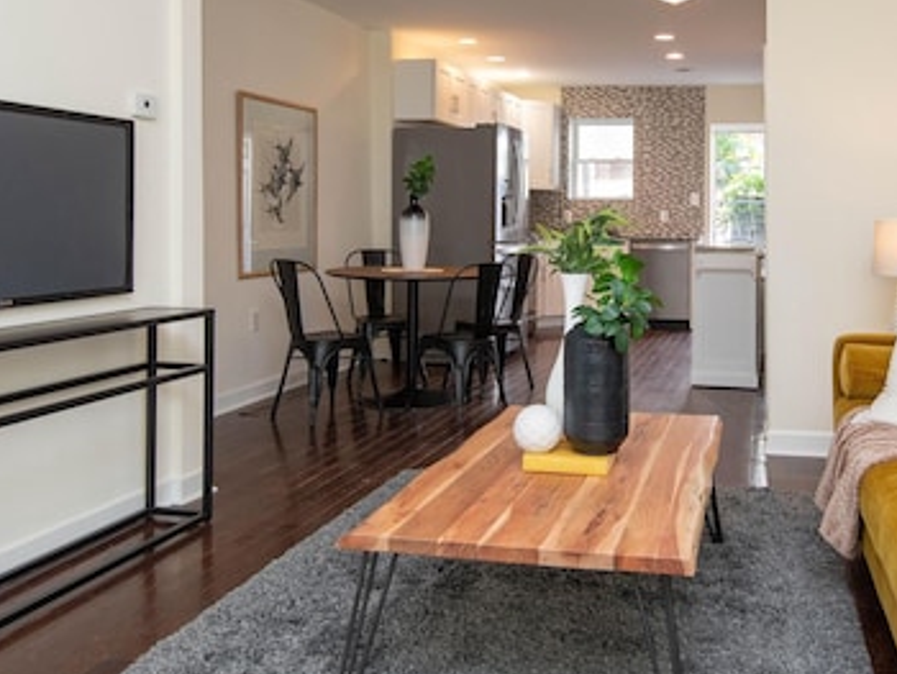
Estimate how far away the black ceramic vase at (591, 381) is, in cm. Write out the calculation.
Endpoints: (582, 325), (580, 453)
Real size: about 33.6 cm
Size in the image = sqrt((582 - 580)^2 + (453 - 325)^2) = 128 px
Focal length: about 1000 px
Depth = focal length * real size / size in the image = 1000 * 33.6 / 128 = 262.5 cm
